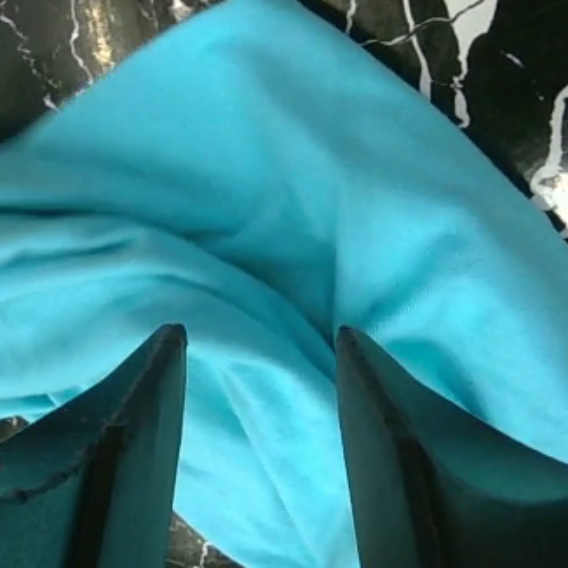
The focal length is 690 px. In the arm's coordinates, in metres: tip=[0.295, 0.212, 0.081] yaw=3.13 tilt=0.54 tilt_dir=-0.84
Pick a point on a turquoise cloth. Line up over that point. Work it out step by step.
Turquoise cloth: pixel (250, 187)
Spot straight below the gripper: (331, 241)
Offset right in the image ≈ -0.028 m
Offset up in the image ≈ 0.010 m
Image right, in the arm's axes = (cos(yaw), sin(yaw)) = (cos(3.13), sin(3.13)) = (-1.000, 0.012)
Image up, in the arm's axes = (-sin(yaw), cos(yaw)) = (-0.012, -1.000)
Move = offset right · image right + offset up · image up = -0.028 · (-1.000, 0.012) + 0.010 · (-0.012, -1.000) = (0.028, -0.010) m
New position = tip + move = (0.295, 0.212) + (0.028, -0.010) = (0.323, 0.202) m
Length of the move = √(0.028² + (-0.010)²) = 0.030 m
Lined up to begin with (within 0.02 m)? 0.030 ≥ 0.02, so no
